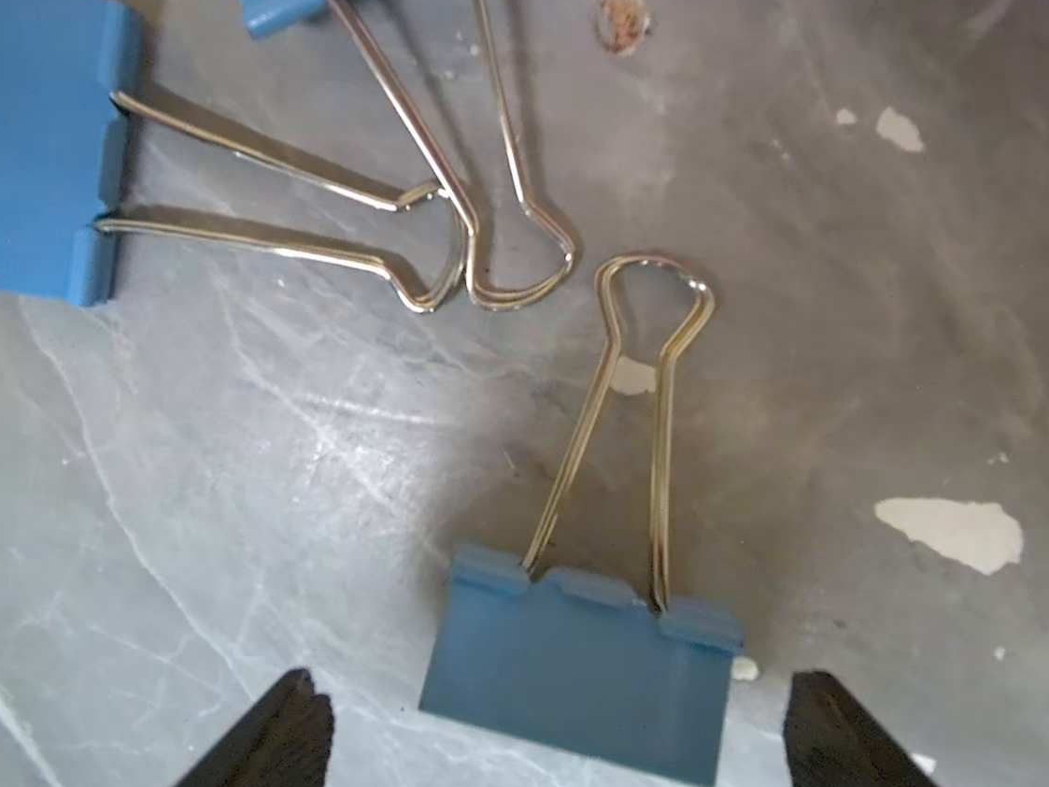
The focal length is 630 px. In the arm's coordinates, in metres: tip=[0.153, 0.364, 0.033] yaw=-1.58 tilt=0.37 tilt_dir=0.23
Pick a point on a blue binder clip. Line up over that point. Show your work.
Blue binder clip: pixel (560, 666)
Spot straight below the gripper: (553, 655)
Offset right in the picture ≈ 0.001 m
Offset up in the picture ≈ -0.002 m
Picture right, in the arm's axes = (cos(yaw), sin(yaw)) = (cos(-1.58), sin(-1.58)) = (-0.009, -1.000)
Picture up, in the arm's axes = (-sin(yaw), cos(yaw)) = (1.000, -0.009)
Move = offset right × picture right + offset up × picture up = 0.001 × (-0.009, -1.000) + (-0.002) × (1.000, -0.009) = (-0.002, -0.001) m
Target = tip + move = (0.153, 0.364) + (-0.002, -0.001) = (0.151, 0.363) m
Distance to move = √((-0.002)² + (-0.001)²) = 0.002 m
Lined up already (within 0.02 m)? 0.002 < 0.02, so yes
